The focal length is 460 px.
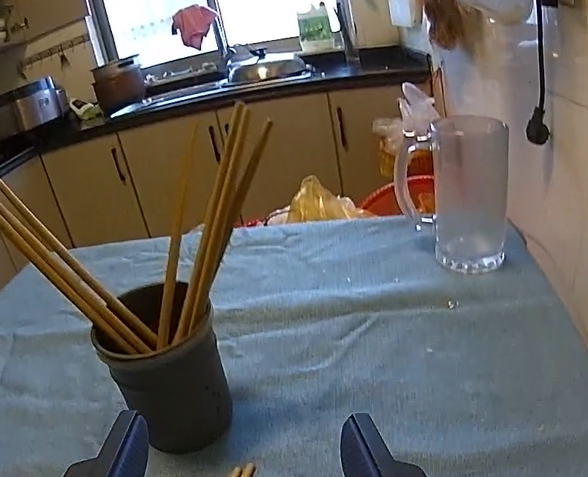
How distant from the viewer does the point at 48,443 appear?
0.302 m

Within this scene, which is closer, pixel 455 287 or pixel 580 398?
pixel 580 398

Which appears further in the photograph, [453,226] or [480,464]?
[453,226]

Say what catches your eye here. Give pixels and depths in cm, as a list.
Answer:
- blue cloth (399,354): 35.5 cm
- dark cup (170,376): 25.5 cm

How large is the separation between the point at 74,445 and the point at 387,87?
131.0cm

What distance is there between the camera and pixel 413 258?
489mm

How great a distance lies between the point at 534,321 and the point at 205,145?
1283mm

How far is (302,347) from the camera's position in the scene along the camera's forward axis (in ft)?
1.235

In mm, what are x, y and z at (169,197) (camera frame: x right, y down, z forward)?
(-436, -151, 1569)

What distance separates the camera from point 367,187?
151.0cm

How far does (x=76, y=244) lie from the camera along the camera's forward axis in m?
1.680

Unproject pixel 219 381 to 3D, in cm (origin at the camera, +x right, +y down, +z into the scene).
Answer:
(-5.0, 9.6, 29.2)

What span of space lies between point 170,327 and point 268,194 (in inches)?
49.78

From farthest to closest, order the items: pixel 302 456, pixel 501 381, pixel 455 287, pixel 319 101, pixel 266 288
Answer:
pixel 319 101, pixel 266 288, pixel 455 287, pixel 501 381, pixel 302 456

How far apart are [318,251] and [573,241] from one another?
0.362 metres

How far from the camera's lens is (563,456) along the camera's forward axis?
23.9 centimetres

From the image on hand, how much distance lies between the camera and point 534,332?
0.352m

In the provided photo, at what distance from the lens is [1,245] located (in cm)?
126.2
